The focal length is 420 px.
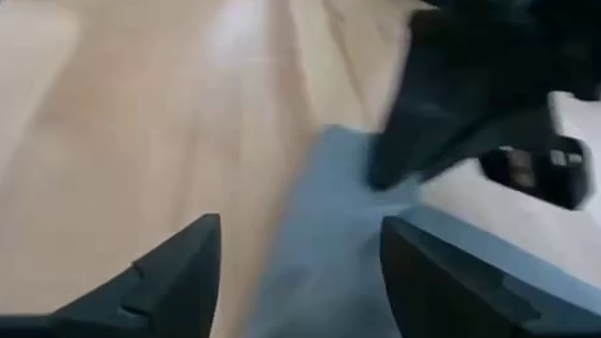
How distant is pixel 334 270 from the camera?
7.40 inches

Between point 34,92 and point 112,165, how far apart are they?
55 mm

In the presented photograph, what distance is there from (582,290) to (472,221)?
0.072 m

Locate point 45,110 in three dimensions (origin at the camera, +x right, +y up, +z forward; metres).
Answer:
(-0.115, 0.027, 0.178)

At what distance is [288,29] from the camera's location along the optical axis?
33.3 cm

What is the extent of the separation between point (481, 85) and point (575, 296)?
0.144 m

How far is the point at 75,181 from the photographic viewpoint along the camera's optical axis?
0.162 meters

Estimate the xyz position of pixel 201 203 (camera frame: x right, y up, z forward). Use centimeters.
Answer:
(-4.4, -1.5, 18.2)

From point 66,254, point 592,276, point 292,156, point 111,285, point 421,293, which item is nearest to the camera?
point 111,285

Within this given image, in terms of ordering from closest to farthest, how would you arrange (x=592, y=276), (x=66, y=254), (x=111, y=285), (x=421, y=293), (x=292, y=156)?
(x=111, y=285)
(x=421, y=293)
(x=66, y=254)
(x=292, y=156)
(x=592, y=276)

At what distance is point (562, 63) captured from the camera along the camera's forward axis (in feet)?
0.605

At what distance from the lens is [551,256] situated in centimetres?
26.7

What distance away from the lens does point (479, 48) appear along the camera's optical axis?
184mm

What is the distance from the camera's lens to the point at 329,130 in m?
0.259

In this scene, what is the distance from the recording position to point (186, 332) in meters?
0.072

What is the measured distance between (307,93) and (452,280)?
0.217 metres

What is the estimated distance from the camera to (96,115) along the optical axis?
0.619 ft

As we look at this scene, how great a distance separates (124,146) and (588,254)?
29.1 centimetres

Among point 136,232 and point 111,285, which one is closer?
point 111,285

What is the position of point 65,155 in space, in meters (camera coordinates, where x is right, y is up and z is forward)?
(-0.099, 0.006, 0.167)

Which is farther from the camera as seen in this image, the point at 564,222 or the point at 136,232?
the point at 564,222

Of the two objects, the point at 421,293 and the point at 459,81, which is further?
the point at 459,81

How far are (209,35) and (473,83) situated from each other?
17.3 centimetres
